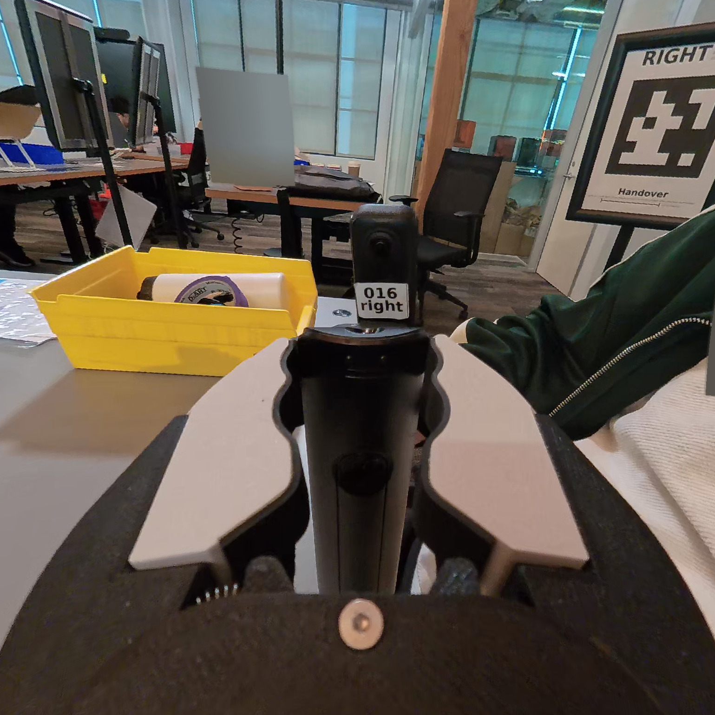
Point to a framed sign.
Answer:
[675,121]

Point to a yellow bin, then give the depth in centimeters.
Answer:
(173,333), 43.9 centimeters

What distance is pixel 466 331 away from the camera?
1.338 feet

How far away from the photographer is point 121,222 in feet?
4.11

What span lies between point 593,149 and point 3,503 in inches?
40.34

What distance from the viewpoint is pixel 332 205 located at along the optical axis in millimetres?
1705

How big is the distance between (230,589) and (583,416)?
0.37 m

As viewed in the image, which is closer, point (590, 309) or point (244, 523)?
point (244, 523)

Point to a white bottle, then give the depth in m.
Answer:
(216,290), 0.526 m

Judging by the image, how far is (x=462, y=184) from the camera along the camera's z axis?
247.5 cm

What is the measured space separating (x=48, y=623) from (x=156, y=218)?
4363 mm

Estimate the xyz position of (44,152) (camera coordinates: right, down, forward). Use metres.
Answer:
(-2.090, -1.365, 2.622)

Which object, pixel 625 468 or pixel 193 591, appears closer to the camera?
pixel 193 591

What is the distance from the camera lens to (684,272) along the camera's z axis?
0.31 metres

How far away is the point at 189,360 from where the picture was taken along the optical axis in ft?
1.52

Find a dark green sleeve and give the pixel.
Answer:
(598,357)

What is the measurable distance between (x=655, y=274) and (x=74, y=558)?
42.5 centimetres

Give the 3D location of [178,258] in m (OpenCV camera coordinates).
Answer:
(-0.278, -0.154, 0.599)

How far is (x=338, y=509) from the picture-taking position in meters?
0.14

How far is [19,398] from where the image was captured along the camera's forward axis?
0.42 m

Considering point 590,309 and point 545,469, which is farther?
point 590,309
